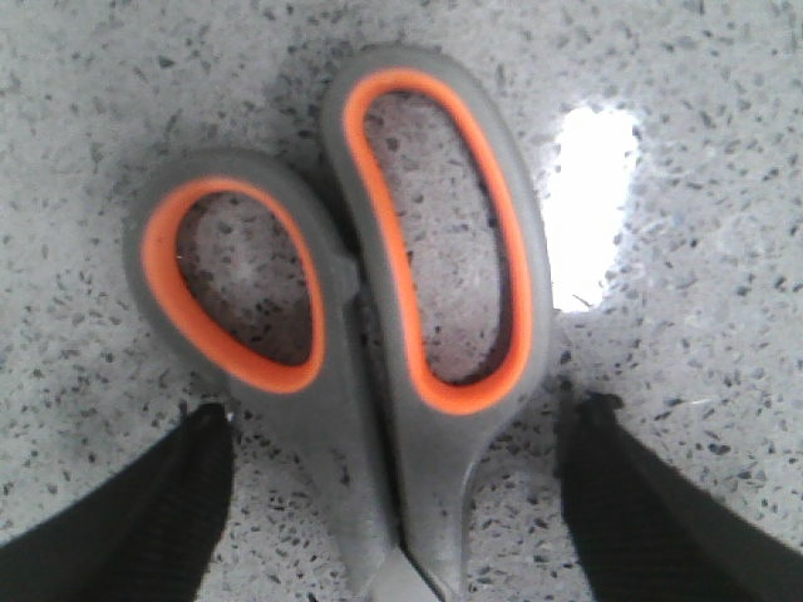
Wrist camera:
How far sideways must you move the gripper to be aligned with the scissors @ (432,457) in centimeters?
0.6 to the right
